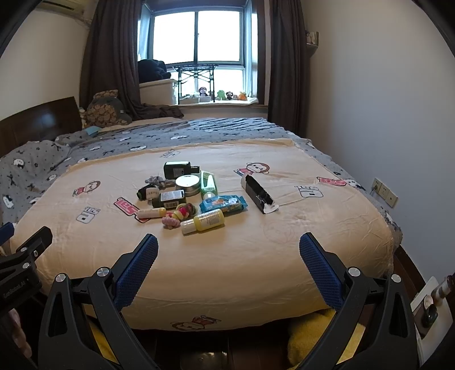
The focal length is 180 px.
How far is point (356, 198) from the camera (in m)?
0.380
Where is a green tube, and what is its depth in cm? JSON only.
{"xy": [208, 184], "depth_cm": 44.0}
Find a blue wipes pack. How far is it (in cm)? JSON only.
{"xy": [223, 203], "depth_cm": 35.8}
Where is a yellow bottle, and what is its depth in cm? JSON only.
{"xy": [202, 221], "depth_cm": 31.4}
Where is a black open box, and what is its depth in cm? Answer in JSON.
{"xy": [259, 193], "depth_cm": 37.3}
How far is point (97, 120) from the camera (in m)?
1.349
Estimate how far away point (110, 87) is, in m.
1.357
